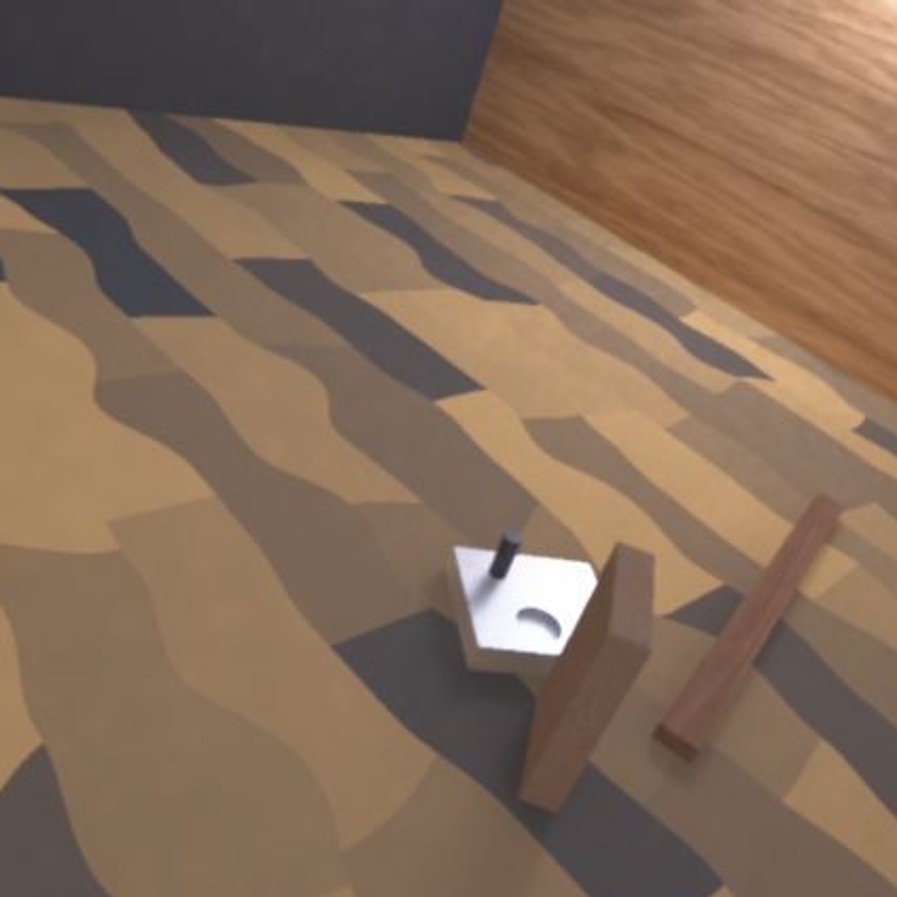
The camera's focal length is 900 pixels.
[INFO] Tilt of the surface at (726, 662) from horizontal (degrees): 0
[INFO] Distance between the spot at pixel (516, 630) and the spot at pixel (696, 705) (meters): 0.08
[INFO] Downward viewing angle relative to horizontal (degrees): 30
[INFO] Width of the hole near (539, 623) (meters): 0.02
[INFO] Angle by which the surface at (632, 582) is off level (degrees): 0
